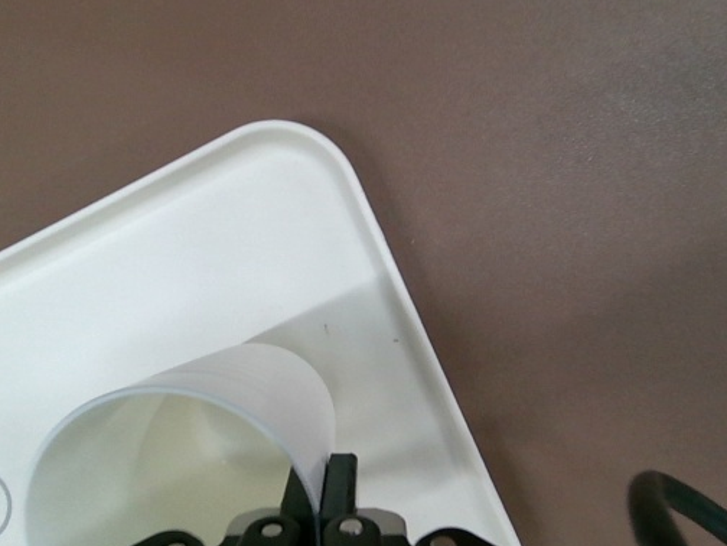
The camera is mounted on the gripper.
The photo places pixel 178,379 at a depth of 15.3 centimetres.
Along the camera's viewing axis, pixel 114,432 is 16.6 centimetres out.
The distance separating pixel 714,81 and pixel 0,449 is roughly 31.1 centimetres.
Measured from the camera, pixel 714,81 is 19.2 centimetres away.
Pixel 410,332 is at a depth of 20.5 centimetres.
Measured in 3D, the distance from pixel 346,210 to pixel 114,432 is 10.6 centimetres.
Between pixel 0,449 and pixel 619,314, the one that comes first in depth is pixel 619,314.
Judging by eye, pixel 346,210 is 20.5 centimetres from the camera.
